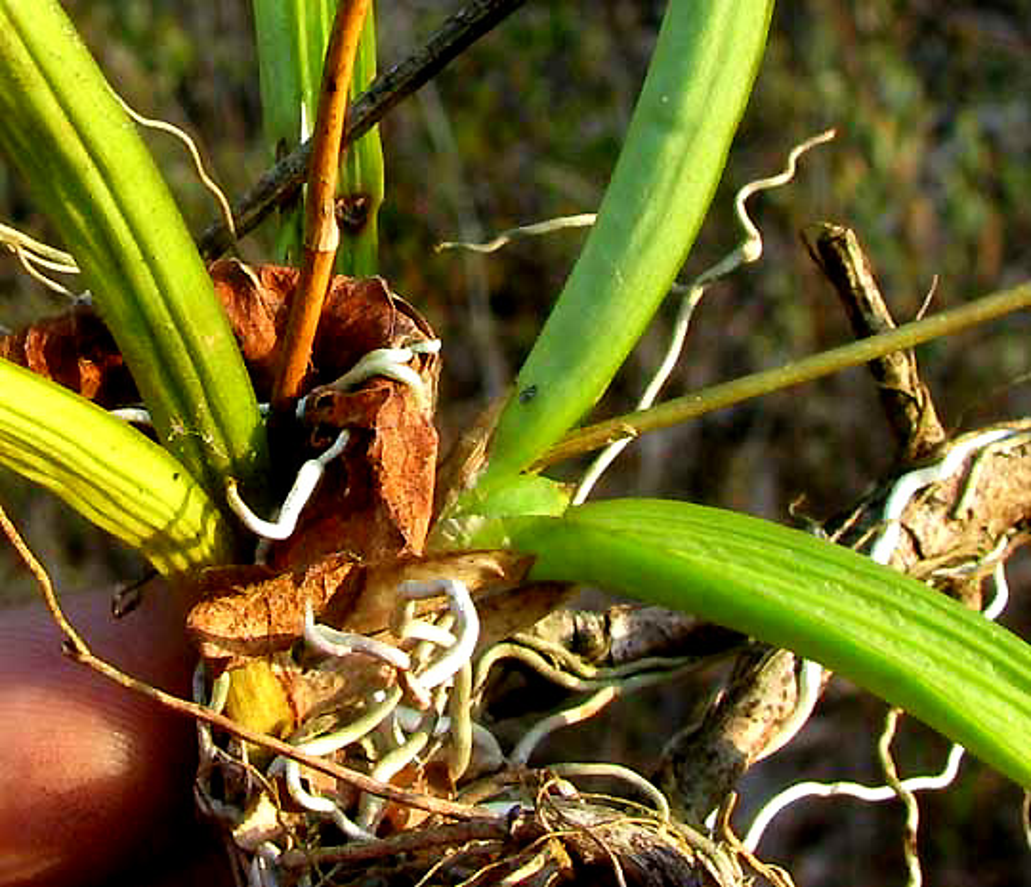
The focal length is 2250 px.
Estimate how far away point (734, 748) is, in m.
0.148
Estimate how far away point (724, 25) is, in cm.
13.5
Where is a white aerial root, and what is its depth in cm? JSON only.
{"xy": [814, 668], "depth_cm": 14.8}
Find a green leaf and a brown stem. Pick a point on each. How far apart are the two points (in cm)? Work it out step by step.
Green leaf: pixel (361, 174), depth ≈ 14.7 cm
Brown stem: pixel (869, 323), depth ≈ 15.2 cm
Offset in the image plane ≈ 3.5 cm
Depth offset = 15.2 - 14.7 = 0.5 cm
Straight-line distance = √(offset in the image plane² + depth offset²) = √(3.5² + 0.5²) = 3.5 cm
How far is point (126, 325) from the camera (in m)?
0.129
